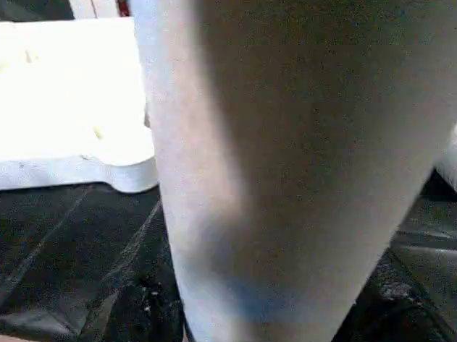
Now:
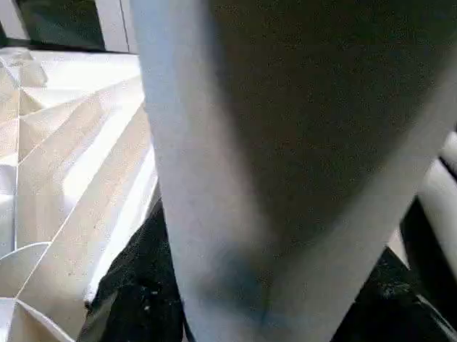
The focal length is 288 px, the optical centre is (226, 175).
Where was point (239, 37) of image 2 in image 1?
out of view
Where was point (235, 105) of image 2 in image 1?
out of view
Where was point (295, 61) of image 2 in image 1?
out of view
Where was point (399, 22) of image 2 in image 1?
on the gripper
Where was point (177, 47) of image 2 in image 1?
out of view
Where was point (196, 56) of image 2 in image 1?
out of view
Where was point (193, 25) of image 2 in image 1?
out of view
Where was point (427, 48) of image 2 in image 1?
out of view
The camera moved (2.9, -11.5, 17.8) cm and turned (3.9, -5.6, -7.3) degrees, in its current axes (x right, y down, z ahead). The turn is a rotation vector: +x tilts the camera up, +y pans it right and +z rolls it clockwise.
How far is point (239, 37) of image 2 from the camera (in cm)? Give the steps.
In image 1: out of view, so can't triangulate
Depth by eye ≈ 3.7 cm
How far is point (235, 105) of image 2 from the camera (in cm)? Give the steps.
In image 1: out of view, so can't triangulate
Depth by eye ≈ 4.1 cm
